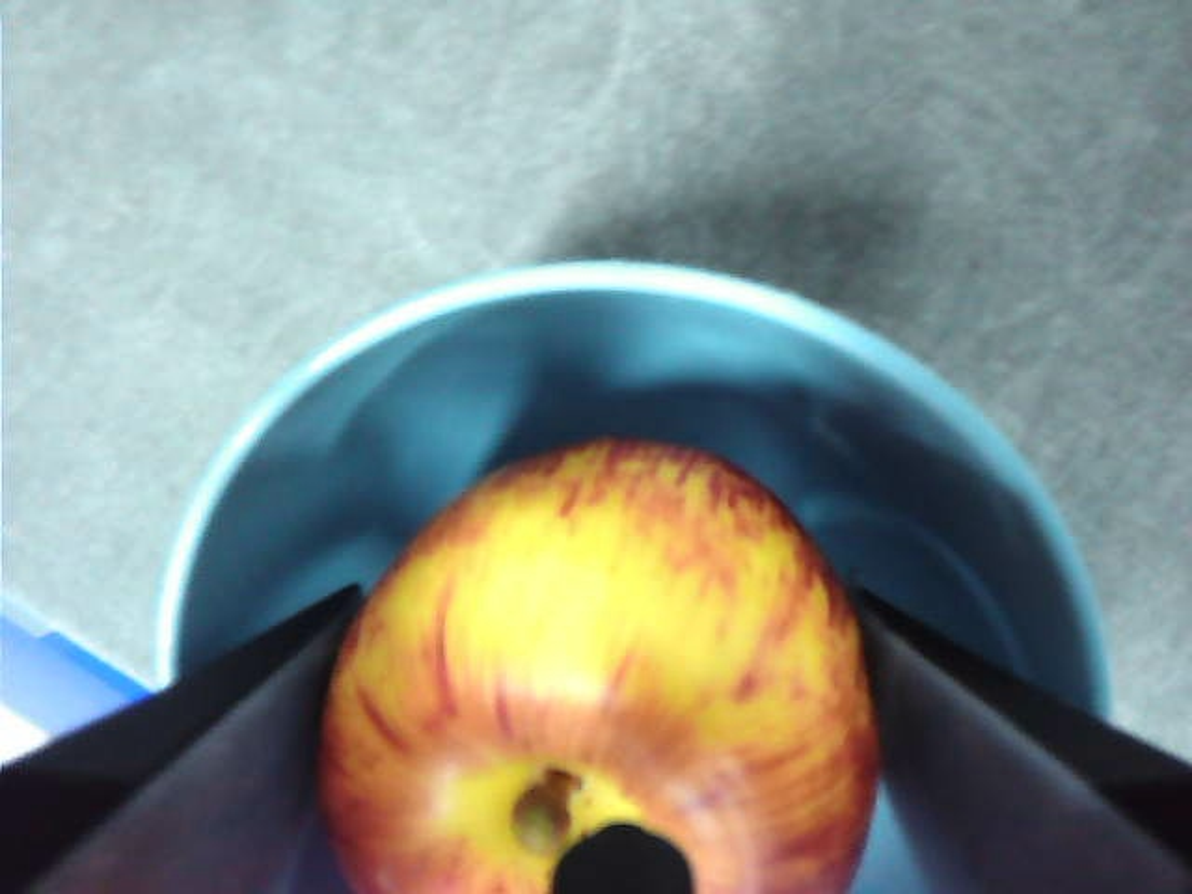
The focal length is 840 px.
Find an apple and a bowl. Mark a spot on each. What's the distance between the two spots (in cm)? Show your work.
Apple: at (615, 637), depth: about 9.0 cm
Bowl: at (490, 371), depth: about 13.8 cm
Gap across the image: about 3.8 cm
Depth gap = 13.8 - 9.0 = 4.8 cm
Distance = sqrt(gap across the image^2 + depth gap^2) = sqrt(3.8^2 + 4.8^2) = 6.1 cm
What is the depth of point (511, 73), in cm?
14.4
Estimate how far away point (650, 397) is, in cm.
14.7
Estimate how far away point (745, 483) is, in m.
0.11
